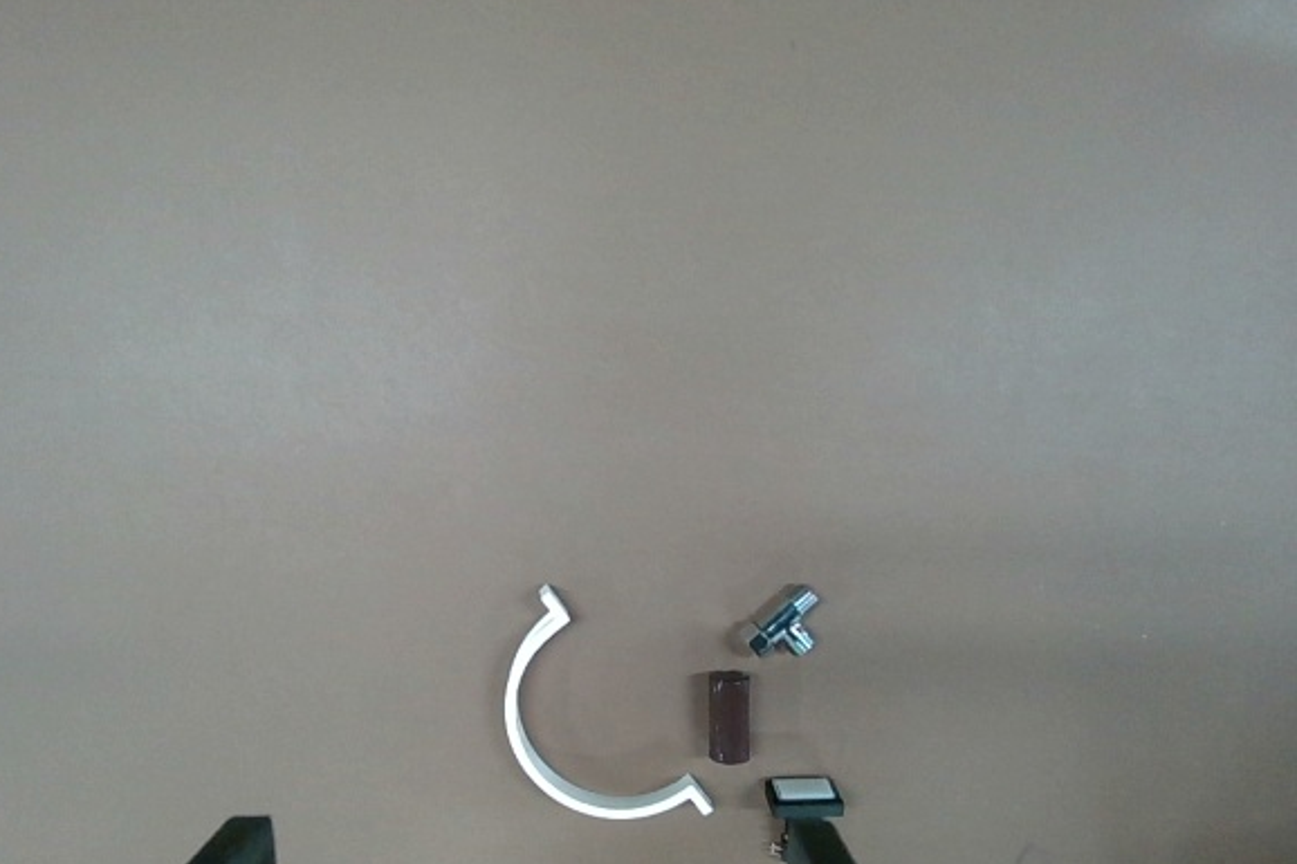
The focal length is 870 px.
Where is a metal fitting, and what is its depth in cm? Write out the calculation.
Location: (775, 627)
Opposite edges: (759, 654), (818, 596)
Apparent span = sqrt((818 - 759)^2 + (654 - 596)^2) = 83 px
True span: about 5.8 cm
Depth = focal length * true span / apparent span = 870 * 5.8 / 83 = 60.8 cm
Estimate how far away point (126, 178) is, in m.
0.584
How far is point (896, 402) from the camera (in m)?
0.606
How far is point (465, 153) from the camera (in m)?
0.584
